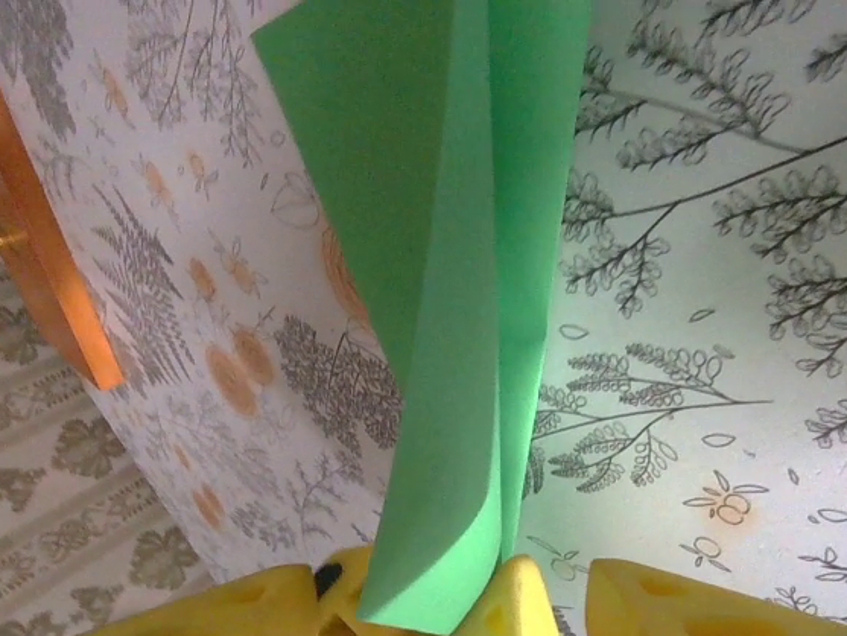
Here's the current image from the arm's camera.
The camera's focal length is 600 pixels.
How big a vertical shift, in the gripper frame, aims the gripper at the green paper near (388,84), in inches? No need to be exact.
up 3

Is the green paper near (388,84) leftward or rightward of the gripper?
left

